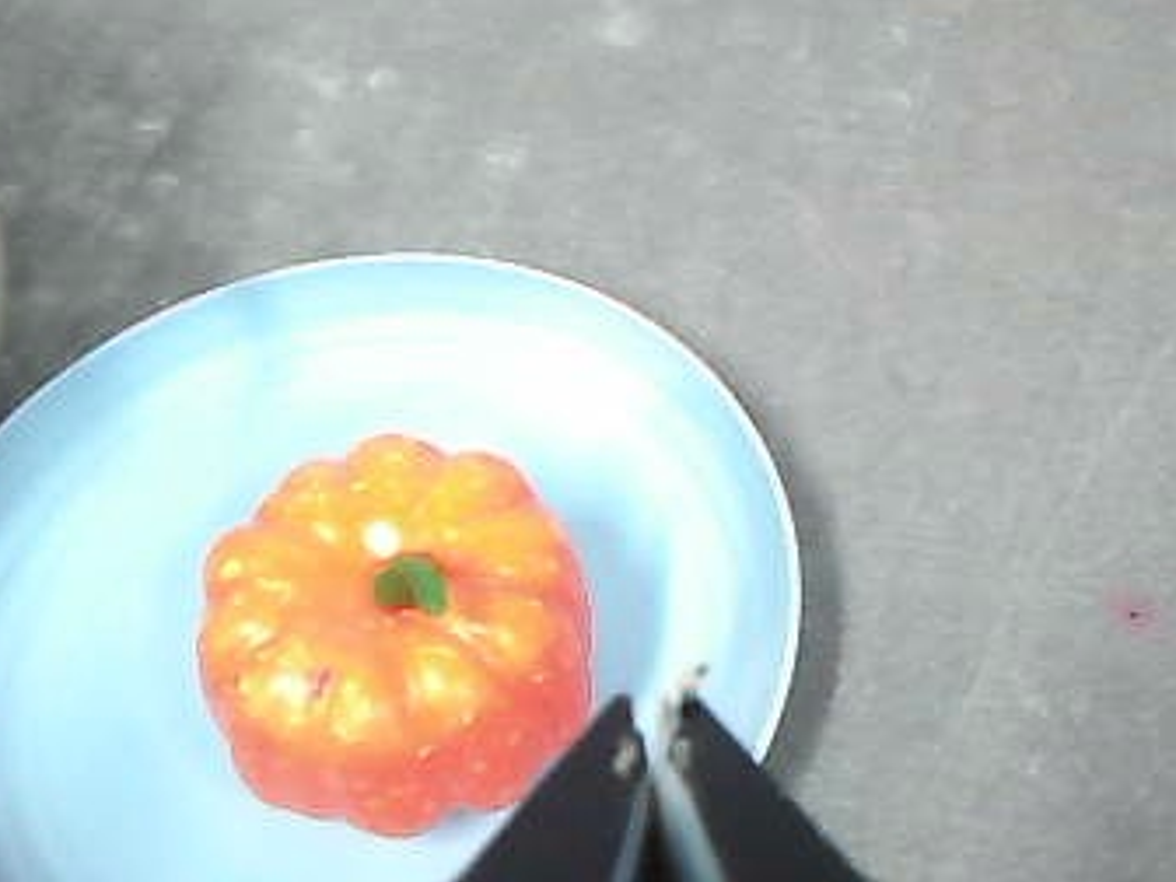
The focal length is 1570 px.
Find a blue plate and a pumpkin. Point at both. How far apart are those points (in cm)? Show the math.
Blue plate: at (68, 687), depth: about 35.6 cm
Pumpkin: at (397, 635), depth: about 29.8 cm
Offset in the image plane: about 8.5 cm
Depth offset = 35.6 - 29.8 = 5.8 cm
Distance = sqrt(offset in the image plane^2 + depth offset^2) = sqrt(8.5^2 + 5.8^2) = 10.3 cm
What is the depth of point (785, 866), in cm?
9.7
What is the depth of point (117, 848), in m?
0.33
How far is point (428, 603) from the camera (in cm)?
29.9
